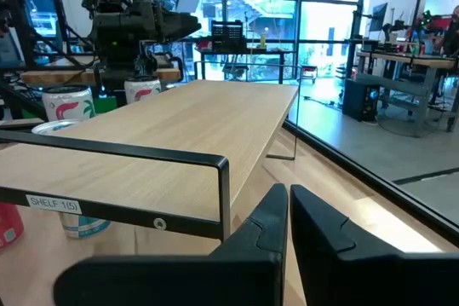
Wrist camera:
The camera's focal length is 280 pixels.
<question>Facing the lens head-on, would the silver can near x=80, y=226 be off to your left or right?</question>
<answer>Right</answer>
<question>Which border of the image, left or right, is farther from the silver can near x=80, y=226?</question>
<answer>Right</answer>
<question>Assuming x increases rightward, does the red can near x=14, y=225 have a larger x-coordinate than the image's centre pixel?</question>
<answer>No</answer>
